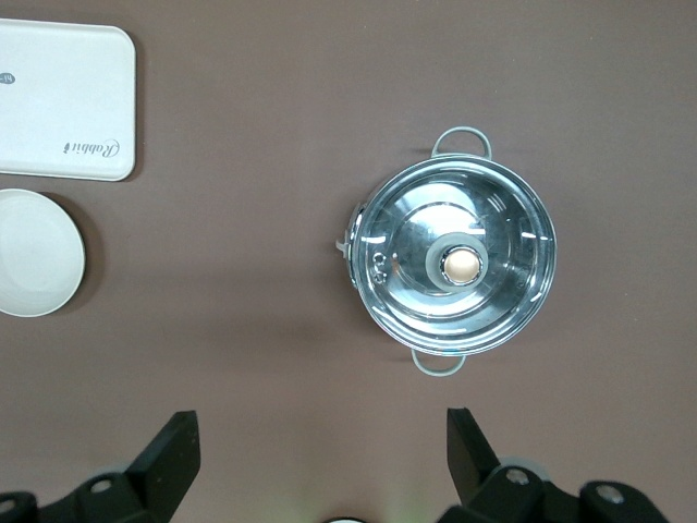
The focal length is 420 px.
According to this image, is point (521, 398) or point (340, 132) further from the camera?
point (521, 398)

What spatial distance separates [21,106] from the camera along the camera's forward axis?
0.632m

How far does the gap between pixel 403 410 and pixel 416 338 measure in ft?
0.637

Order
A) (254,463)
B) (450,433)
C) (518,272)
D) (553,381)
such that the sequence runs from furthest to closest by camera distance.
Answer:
(254,463) → (553,381) → (518,272) → (450,433)

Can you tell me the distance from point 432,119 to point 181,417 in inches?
22.04

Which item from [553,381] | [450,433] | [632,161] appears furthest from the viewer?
[553,381]

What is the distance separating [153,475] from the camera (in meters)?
0.115

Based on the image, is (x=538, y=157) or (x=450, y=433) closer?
(x=450, y=433)

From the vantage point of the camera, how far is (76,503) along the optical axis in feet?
0.320

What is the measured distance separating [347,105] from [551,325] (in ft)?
1.477

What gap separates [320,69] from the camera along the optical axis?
0.607m

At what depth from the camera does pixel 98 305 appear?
2.211 feet

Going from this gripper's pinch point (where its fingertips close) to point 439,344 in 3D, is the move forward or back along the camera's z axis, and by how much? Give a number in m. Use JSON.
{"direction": "forward", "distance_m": 0.370}

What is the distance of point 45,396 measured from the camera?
70.0 centimetres

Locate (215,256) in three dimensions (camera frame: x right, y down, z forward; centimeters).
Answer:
(-21.1, -1.0, 65.3)

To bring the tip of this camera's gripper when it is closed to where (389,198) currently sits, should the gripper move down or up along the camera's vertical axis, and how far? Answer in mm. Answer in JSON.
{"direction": "up", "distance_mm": 137}

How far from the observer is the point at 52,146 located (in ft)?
2.095

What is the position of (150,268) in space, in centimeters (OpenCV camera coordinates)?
(-31.5, 0.8, 66.1)

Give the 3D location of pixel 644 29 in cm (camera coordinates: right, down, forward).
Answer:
(40.5, -32.3, 57.8)

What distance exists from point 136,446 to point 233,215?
427 millimetres

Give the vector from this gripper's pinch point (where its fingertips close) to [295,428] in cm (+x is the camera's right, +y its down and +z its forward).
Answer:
(-8.0, 21.0, 52.1)

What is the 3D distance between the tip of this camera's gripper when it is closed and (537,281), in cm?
42.1

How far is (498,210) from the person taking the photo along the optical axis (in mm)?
521

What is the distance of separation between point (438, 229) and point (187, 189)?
1.246ft

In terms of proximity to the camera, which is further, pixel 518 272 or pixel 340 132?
pixel 340 132

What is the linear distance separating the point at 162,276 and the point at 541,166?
59.8cm

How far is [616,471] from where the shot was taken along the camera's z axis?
26.27 inches
